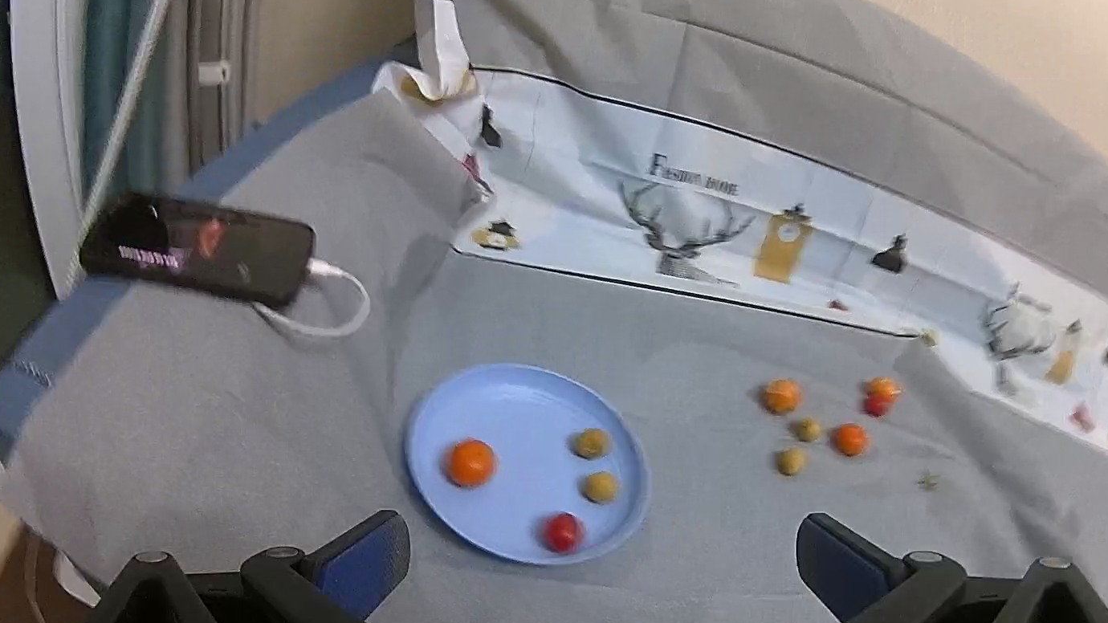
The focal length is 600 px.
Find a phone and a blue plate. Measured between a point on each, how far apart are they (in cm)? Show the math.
Phone: pixel (210, 248), depth: about 31.6 cm
Blue plate: pixel (527, 411), depth: about 53.2 cm
Offset in the image plane: about 21.4 cm
Depth offset = 53.2 - 31.6 = 21.6 cm
Straight-line distance = sqrt(offset in the image plane^2 + depth offset^2) = sqrt(21.4^2 + 21.6^2) = 30.4 cm
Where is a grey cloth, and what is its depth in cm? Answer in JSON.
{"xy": [616, 5], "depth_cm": 64.1}
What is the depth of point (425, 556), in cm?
40.3
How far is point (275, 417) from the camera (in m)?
0.319
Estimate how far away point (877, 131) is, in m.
0.708
